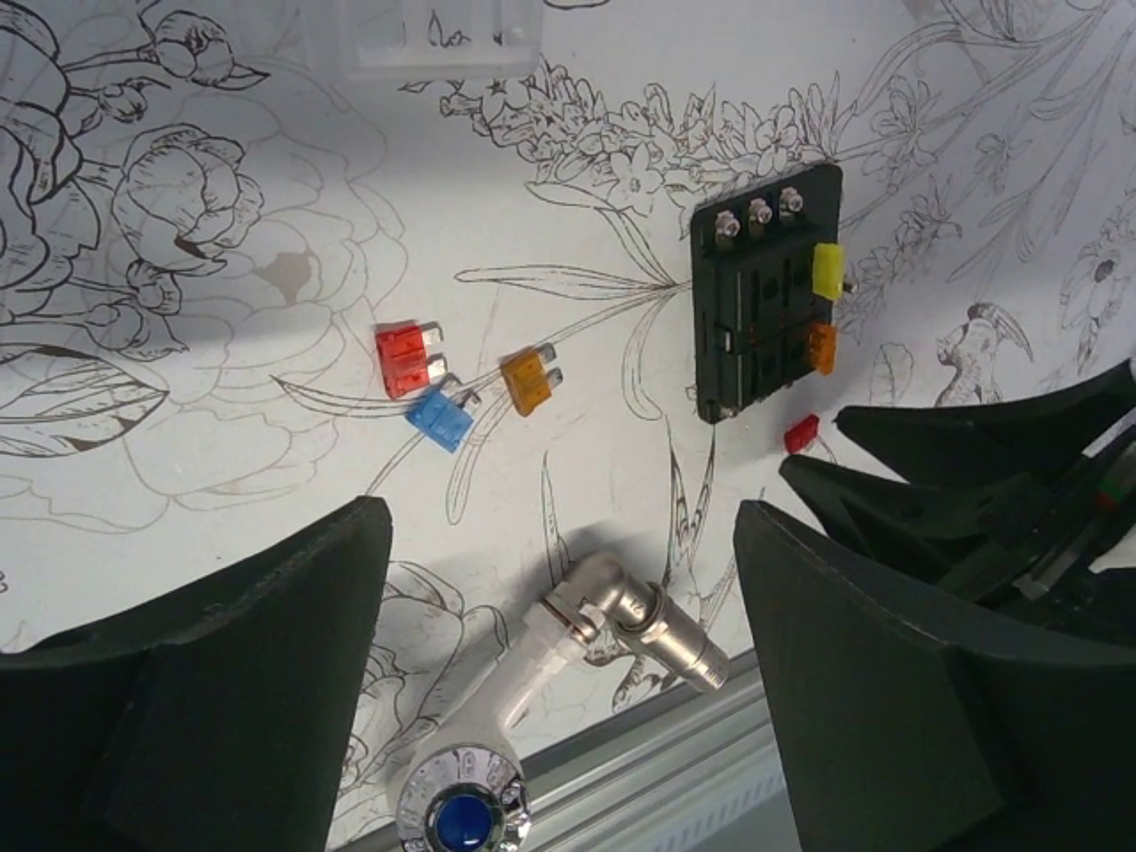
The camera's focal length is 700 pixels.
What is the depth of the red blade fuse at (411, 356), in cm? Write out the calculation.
True size ≈ 1.9 cm
Edges: (405, 323), (418, 388)
Size in the image = √((418 - 405)² + (388 - 323)²) = 66 px
Distance from the camera = focal length · true size / size in the image = 700 · 1.9 / 66 = 20.2 cm
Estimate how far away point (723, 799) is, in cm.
44.2
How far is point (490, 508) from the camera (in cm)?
23.8
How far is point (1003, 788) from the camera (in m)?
0.061
